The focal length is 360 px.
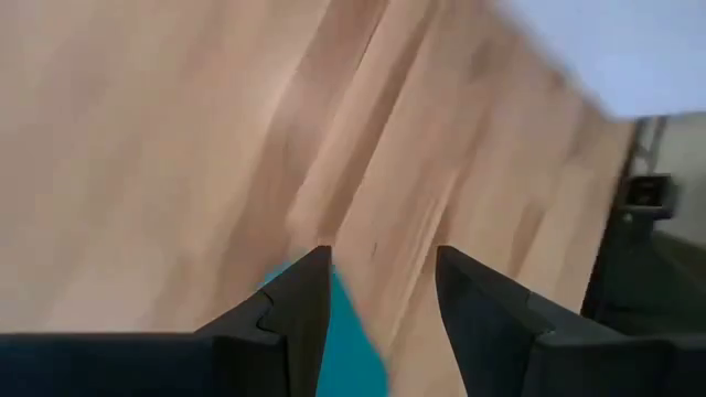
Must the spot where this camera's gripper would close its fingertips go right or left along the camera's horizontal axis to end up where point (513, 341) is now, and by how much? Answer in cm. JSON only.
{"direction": "right", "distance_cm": 1.9}

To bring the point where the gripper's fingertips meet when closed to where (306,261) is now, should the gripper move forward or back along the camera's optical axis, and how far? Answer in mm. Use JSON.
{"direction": "back", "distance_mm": 19}

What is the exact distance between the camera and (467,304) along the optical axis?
83 mm

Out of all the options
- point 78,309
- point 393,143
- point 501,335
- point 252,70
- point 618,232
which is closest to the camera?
point 501,335

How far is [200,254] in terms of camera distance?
259 mm

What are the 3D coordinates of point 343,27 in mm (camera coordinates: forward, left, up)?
(310, 10, 152)

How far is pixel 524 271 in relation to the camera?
387 mm

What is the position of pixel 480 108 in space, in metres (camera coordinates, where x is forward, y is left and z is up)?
(0.369, -0.130, 0.096)

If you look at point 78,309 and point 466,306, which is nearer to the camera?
point 466,306

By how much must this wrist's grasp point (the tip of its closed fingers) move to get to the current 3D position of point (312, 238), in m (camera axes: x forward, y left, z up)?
(0.184, 0.045, -0.011)

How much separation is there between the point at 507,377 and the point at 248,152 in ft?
0.81

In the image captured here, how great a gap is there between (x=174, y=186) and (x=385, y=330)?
0.687 ft

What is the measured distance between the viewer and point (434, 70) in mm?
348

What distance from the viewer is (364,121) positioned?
316 mm

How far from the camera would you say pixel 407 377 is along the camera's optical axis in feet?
1.07

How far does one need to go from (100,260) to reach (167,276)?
42 mm

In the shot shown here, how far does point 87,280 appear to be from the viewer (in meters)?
0.23

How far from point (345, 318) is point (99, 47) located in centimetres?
26.6

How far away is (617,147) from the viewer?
1.502 feet

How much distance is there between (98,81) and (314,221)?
17.9cm

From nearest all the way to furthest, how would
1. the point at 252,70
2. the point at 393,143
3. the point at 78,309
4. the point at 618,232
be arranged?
the point at 78,309 → the point at 252,70 → the point at 393,143 → the point at 618,232

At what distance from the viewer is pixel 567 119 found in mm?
422

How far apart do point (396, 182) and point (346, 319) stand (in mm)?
127

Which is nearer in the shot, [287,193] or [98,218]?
[98,218]

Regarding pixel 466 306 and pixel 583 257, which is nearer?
pixel 466 306

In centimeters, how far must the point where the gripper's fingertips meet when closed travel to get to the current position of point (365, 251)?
20.4

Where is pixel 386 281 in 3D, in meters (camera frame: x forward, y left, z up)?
(0.319, -0.028, -0.072)
